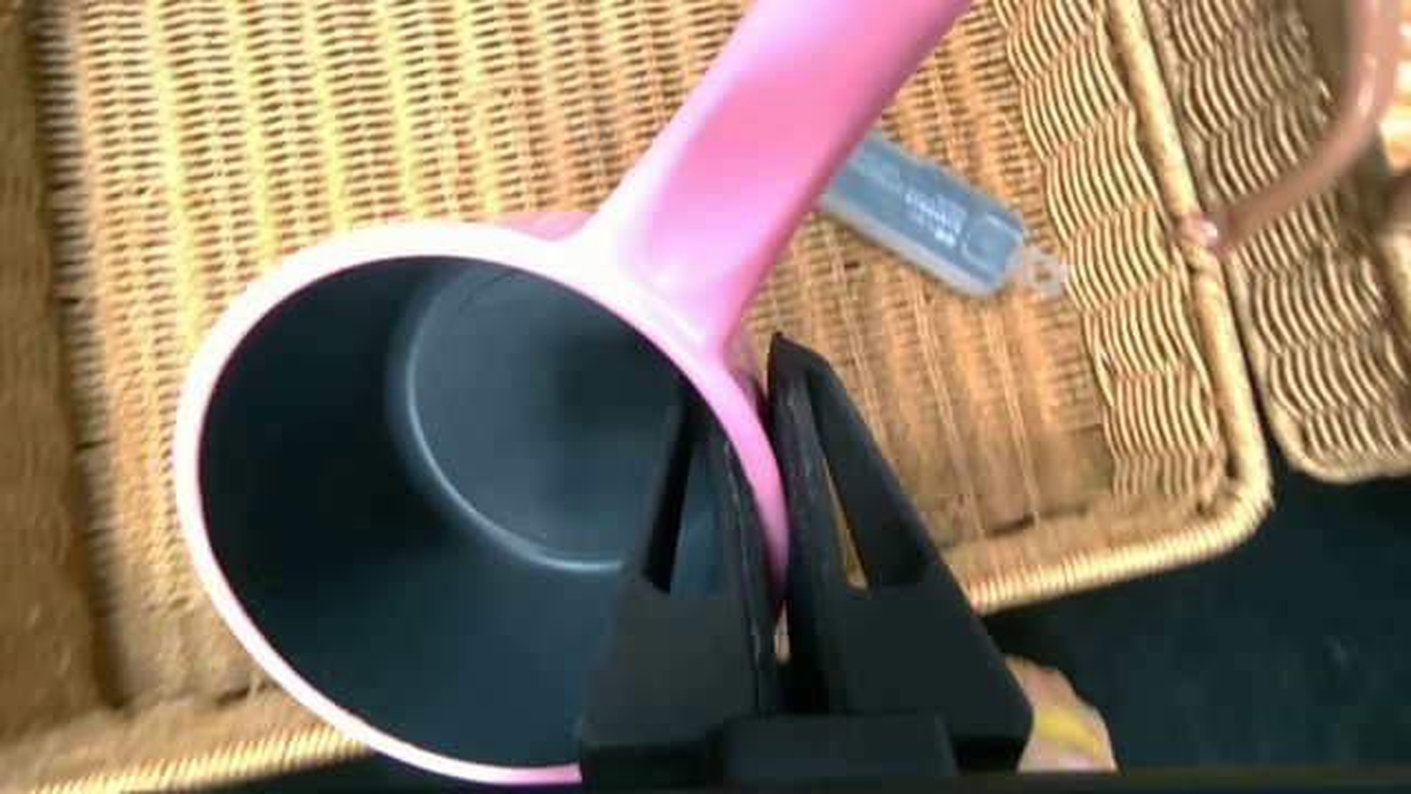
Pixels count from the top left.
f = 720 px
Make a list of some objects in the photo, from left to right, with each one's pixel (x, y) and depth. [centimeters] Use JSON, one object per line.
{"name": "wicker basket", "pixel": [157, 159], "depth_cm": 26.8}
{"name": "clear plastic USB stick", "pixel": [966, 239], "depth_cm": 27.4}
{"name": "wicker basket", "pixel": [1321, 301], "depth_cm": 26.2}

